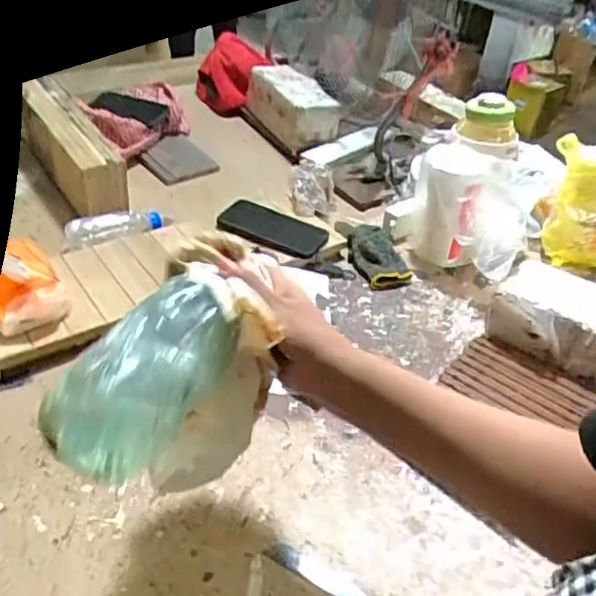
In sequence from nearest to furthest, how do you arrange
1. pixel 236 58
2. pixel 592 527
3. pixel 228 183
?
1. pixel 592 527
2. pixel 228 183
3. pixel 236 58

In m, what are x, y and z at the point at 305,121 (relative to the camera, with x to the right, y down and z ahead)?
(0.017, -0.388, 1.307)

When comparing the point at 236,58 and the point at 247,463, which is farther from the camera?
the point at 236,58

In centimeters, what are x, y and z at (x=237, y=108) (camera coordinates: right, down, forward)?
(-15.4, -48.0, 150.0)

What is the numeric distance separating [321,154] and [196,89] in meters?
0.504

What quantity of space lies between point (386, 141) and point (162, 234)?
609 millimetres

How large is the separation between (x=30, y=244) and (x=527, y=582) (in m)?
0.700

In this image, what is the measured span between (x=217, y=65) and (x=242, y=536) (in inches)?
50.45

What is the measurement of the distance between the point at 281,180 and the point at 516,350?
0.564m

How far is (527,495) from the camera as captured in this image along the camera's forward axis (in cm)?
41.4

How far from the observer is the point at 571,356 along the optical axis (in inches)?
27.55

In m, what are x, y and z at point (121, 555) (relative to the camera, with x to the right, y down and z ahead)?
(-0.160, 0.234, 0.540)

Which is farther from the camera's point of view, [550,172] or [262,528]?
[550,172]

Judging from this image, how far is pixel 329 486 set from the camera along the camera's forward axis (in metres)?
0.611

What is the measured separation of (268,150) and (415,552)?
3.153 feet

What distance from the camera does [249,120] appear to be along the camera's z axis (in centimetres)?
146.3

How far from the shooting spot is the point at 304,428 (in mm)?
674

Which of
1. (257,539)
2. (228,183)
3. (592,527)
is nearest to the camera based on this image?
(592,527)

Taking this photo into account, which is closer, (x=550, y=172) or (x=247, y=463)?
(x=247, y=463)

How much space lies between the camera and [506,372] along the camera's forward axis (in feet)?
2.317

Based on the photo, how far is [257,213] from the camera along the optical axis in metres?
0.997

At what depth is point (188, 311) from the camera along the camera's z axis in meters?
0.431

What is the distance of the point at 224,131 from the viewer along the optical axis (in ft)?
4.460
